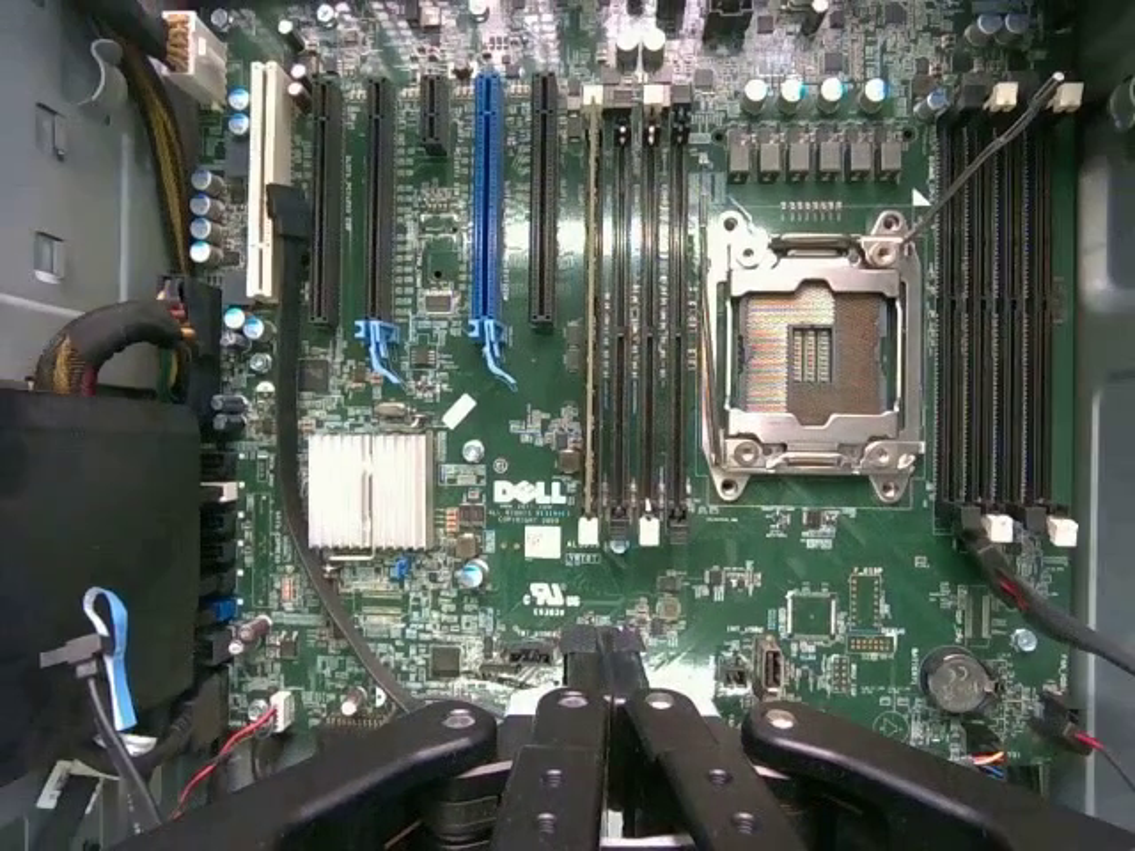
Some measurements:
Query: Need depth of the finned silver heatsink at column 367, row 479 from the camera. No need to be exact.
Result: around 254 millimetres
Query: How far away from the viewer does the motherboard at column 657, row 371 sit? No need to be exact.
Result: around 250 millimetres
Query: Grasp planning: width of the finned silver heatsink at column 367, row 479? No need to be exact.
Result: around 46 millimetres
